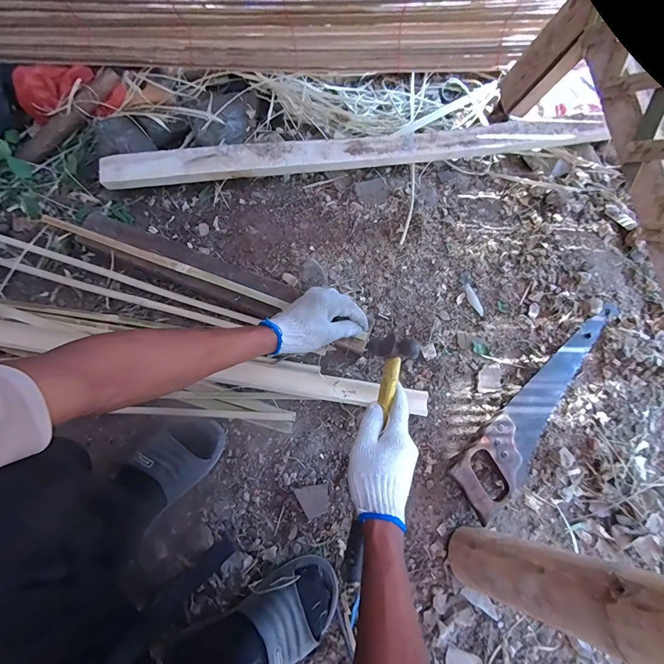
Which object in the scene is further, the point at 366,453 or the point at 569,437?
the point at 569,437

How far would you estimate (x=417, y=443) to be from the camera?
1.864ft

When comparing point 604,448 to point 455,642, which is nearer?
point 455,642

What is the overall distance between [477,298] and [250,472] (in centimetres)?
49.2

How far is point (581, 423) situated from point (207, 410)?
0.621m

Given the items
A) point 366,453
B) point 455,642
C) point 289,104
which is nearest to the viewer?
point 366,453

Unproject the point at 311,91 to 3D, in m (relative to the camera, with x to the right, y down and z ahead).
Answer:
(-0.039, -0.446, 0.638)

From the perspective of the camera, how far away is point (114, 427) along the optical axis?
58.4 cm

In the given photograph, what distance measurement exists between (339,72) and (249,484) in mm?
774

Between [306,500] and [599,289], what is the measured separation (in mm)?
621

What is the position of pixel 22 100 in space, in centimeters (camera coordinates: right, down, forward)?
(-54.1, -40.4, 60.1)

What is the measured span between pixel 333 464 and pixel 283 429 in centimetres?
10.1

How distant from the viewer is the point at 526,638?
1.635ft

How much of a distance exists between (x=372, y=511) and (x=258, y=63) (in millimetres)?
734

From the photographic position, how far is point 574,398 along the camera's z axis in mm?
581

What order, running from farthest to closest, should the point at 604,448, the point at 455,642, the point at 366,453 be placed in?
the point at 604,448 → the point at 455,642 → the point at 366,453

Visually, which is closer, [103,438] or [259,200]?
[103,438]

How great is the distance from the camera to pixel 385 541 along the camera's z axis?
0.366 m

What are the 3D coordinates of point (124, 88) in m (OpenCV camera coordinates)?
(-0.376, -0.441, 0.624)

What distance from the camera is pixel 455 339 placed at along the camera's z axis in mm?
603

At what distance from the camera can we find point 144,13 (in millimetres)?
564

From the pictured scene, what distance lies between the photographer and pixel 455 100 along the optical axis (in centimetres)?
65.9

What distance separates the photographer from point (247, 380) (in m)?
0.571
